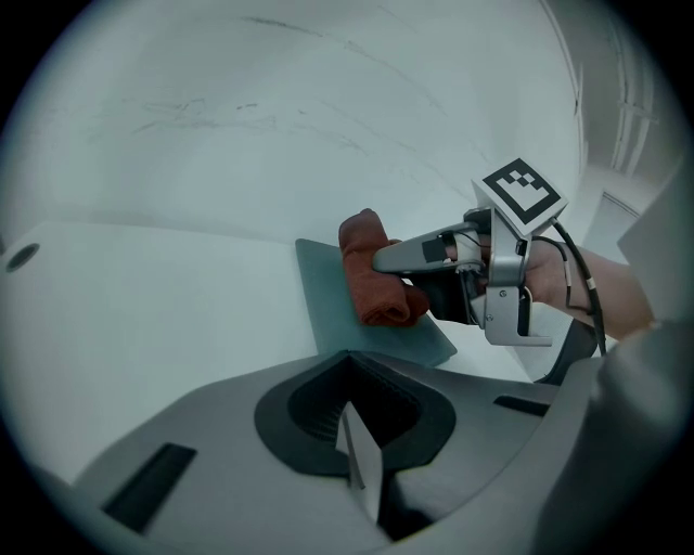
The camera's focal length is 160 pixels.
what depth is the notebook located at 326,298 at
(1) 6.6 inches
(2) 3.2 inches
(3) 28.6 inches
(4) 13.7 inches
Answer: (1) 6.6 inches
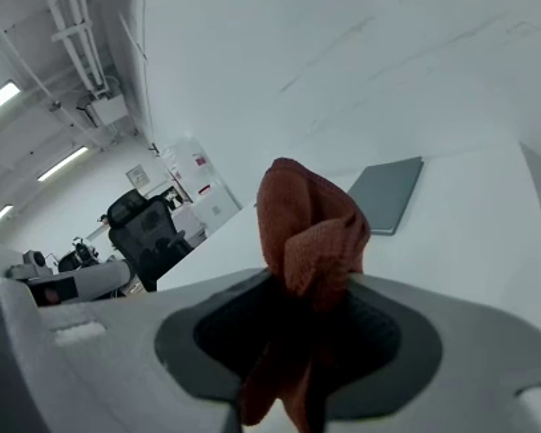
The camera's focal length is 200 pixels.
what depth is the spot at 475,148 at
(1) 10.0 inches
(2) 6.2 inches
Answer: (1) 10.0 inches
